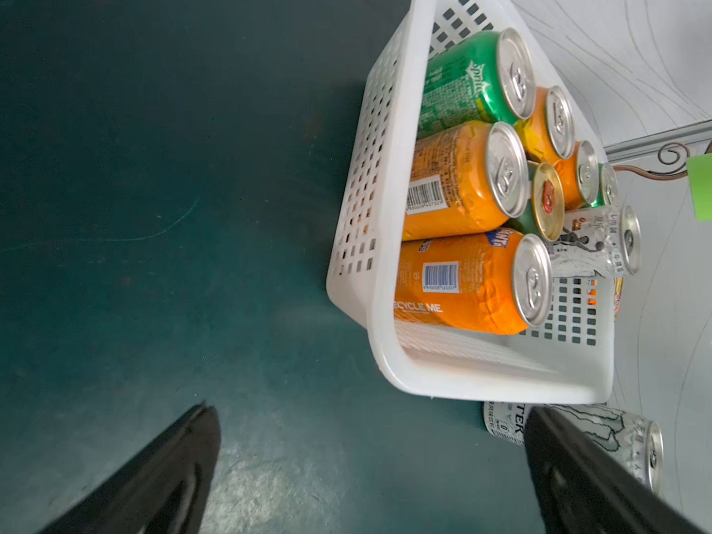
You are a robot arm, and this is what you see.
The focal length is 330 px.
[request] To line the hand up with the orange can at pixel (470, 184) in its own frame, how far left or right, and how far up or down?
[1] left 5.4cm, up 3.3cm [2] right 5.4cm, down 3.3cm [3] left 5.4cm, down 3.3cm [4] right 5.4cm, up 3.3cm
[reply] 4
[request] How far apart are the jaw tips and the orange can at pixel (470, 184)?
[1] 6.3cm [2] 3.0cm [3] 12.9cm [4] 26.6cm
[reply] 3
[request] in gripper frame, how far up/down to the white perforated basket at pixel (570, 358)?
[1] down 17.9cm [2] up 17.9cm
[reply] 1
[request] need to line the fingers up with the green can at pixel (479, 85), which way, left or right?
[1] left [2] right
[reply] 2
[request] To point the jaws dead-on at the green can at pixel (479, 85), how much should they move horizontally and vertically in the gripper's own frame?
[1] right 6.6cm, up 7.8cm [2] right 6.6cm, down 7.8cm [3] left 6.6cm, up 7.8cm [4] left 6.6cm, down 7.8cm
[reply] 1
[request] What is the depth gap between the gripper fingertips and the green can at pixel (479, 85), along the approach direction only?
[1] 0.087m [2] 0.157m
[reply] 2
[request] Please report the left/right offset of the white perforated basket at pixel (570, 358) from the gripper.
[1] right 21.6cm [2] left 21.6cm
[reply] 1
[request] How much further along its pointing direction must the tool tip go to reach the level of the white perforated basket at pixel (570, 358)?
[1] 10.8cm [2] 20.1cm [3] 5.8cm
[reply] 2
